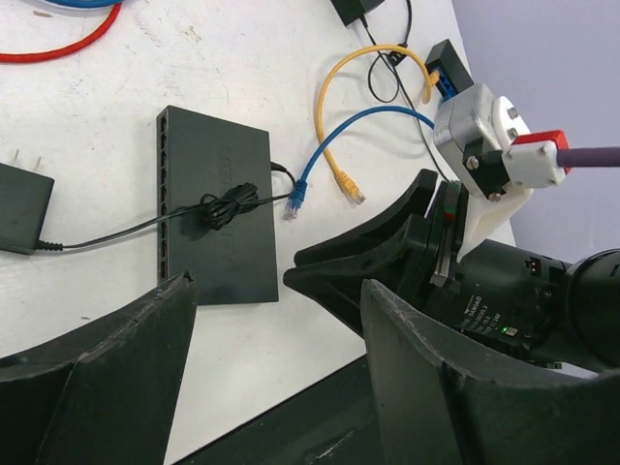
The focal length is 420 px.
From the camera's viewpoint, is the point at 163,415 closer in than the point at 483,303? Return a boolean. true
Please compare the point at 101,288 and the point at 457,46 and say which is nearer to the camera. the point at 101,288
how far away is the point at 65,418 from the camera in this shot 0.065 m
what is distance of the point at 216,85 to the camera 0.393 m
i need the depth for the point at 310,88 0.481 m
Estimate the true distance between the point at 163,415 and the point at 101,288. 0.211 m
